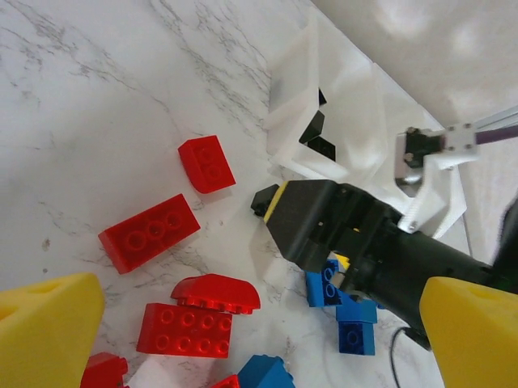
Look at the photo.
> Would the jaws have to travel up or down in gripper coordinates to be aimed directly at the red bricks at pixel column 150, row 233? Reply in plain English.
In gripper coordinates, pointing straight at the red bricks at pixel column 150, row 233 requires the gripper to move down.
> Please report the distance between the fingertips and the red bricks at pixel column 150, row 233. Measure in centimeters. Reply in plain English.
The gap from the gripper tips to the red bricks at pixel column 150, row 233 is around 14.9 cm.
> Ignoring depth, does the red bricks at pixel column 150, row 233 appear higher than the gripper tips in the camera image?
Yes.
